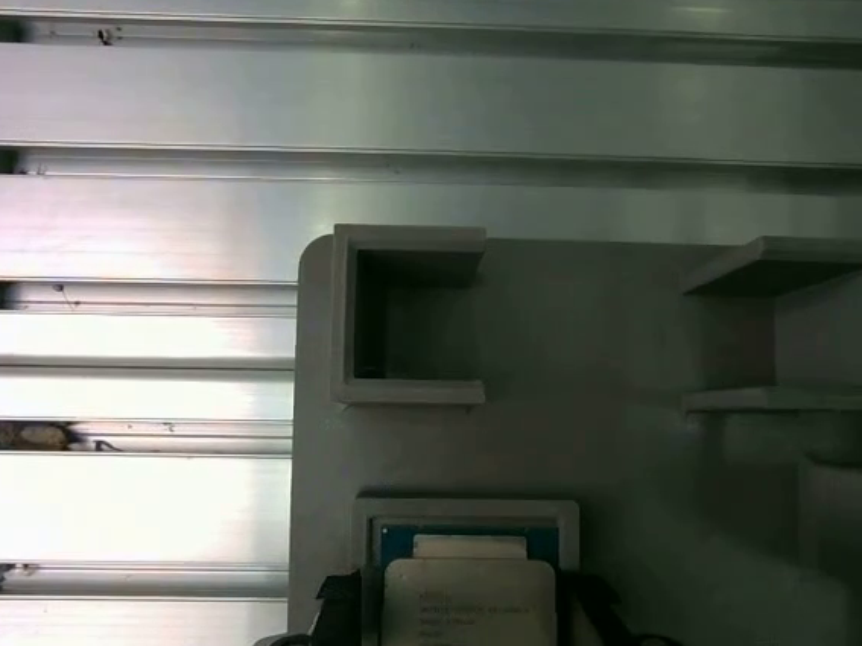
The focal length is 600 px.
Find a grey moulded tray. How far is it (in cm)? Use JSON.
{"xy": [833, 326], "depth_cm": 14.5}
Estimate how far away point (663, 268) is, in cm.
17.0
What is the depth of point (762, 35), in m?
0.18
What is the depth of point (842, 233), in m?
0.18
